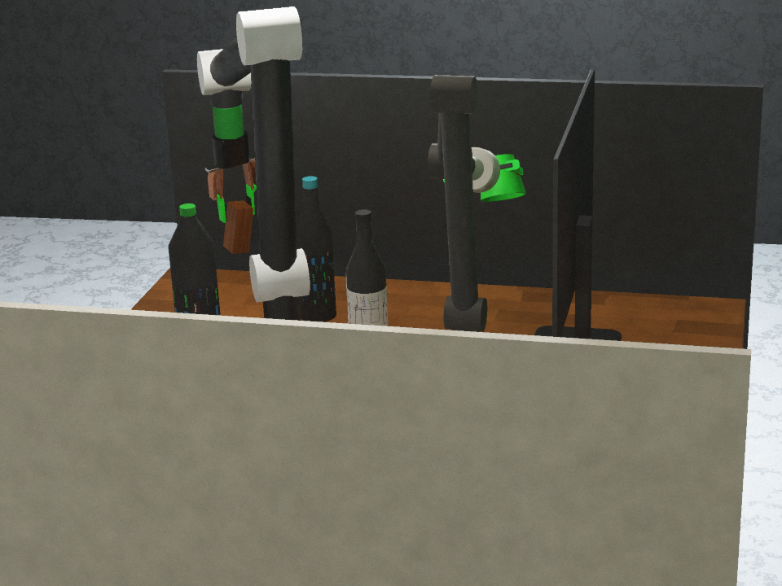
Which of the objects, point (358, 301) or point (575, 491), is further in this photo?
point (358, 301)

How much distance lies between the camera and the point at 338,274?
346.2cm

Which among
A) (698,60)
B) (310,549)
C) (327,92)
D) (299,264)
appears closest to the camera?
(310,549)

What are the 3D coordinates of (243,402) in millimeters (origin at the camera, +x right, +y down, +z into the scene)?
(-235, 174, 2419)

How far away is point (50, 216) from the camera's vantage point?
6489 mm

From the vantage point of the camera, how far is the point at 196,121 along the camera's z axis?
339.2 centimetres

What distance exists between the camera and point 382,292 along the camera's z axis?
290.5 centimetres

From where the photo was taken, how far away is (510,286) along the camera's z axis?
10.735ft

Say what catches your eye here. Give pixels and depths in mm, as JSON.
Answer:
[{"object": "monitor", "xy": [574, 225], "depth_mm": 2811}, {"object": "bottle", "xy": [317, 257], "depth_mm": 3082}]

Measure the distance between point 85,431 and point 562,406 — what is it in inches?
31.31

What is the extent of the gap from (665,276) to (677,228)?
114 millimetres

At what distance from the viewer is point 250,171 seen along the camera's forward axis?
3303 millimetres

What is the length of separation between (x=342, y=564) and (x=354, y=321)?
1.891 ft

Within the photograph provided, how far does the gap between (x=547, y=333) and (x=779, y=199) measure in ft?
10.107

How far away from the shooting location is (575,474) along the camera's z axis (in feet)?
7.650

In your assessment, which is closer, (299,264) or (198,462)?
(198,462)

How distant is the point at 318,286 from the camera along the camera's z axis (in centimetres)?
310.6

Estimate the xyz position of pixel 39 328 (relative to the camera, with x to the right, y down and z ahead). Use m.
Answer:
(-0.566, 0.057, 2.452)
